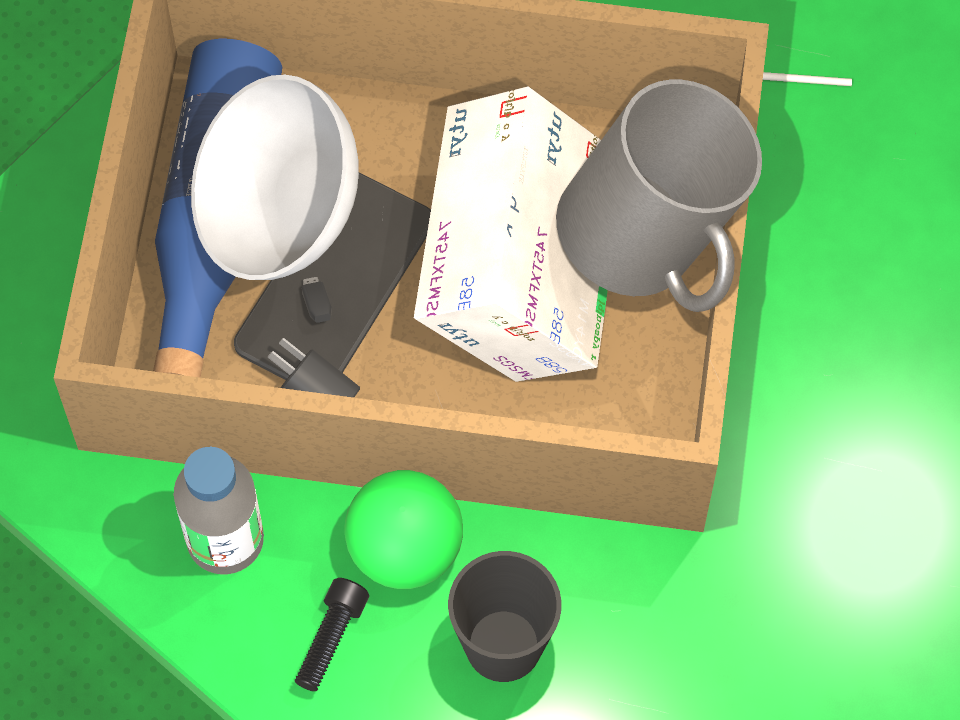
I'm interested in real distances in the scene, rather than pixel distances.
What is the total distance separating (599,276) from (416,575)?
0.216 meters

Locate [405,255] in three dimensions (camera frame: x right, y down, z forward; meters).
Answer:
(-0.048, -0.068, 1.924)

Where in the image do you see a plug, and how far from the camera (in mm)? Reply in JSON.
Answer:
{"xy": [313, 373], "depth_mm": 1859}

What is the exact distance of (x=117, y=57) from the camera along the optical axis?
2704 mm

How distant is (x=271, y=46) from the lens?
77.17 inches

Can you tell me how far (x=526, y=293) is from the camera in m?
1.812

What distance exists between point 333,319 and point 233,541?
182mm

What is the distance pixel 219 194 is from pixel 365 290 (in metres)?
0.114

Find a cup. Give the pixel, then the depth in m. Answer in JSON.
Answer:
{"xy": [504, 613], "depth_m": 1.838}

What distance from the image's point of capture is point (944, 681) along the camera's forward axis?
1825 millimetres

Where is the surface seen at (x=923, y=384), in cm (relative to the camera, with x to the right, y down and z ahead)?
(28.5, 1.6, 190.2)

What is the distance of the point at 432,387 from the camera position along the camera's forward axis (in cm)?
189.7

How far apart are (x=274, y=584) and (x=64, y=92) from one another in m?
0.958

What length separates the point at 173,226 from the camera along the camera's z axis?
1880mm

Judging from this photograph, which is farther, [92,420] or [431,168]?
[431,168]

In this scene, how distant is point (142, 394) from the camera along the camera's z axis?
177.7 cm

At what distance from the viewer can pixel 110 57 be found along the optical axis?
2.704 m

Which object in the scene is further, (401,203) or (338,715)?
(401,203)
